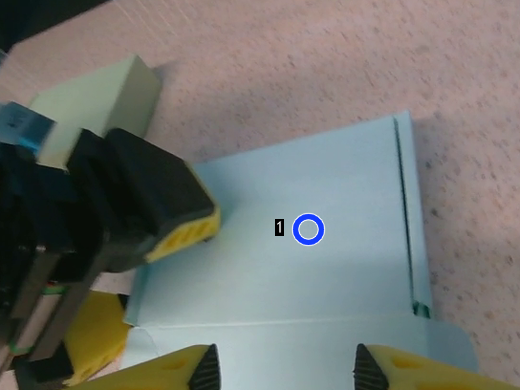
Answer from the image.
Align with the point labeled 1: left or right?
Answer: right
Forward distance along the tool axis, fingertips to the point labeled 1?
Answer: 9.4 cm
